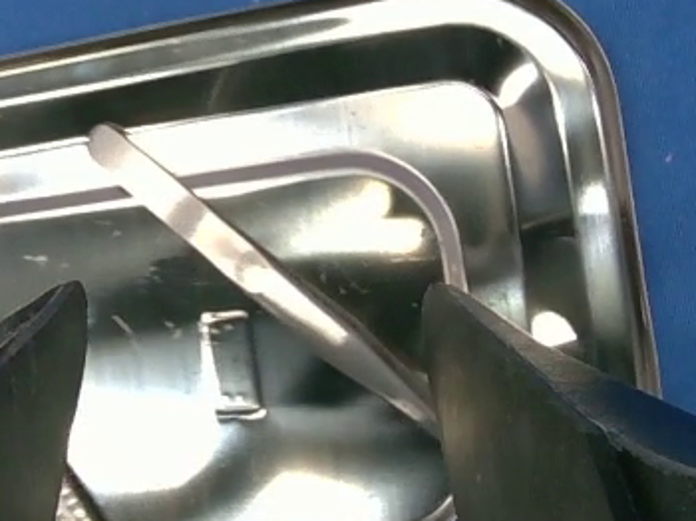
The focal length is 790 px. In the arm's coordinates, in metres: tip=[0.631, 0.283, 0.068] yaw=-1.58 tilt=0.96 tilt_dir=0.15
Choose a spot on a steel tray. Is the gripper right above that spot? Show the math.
Steel tray: pixel (406, 136)
Spot straight below the gripper: (290, 294)
Offset right in the image ~ 0.028 m
Offset up in the image ~ 0.036 m
Image right, in the arm's axes = (cos(yaw), sin(yaw)) = (cos(-1.58), sin(-1.58)) = (-0.009, -1.000)
Image up, in the arm's axes = (-sin(yaw), cos(yaw)) = (1.000, -0.009)
Move = offset right * image right + offset up * image up = 0.028 * (-0.009, -1.000) + 0.036 * (1.000, -0.009) = (0.036, -0.028) m
New position = tip + move = (0.631, 0.283) + (0.036, -0.028) = (0.667, 0.255) m
Distance to move = sqrt(0.036**2 + (-0.028)**2) = 0.046 m
Lined up (within 0.02 m)? 0.046 >= 0.02, so no
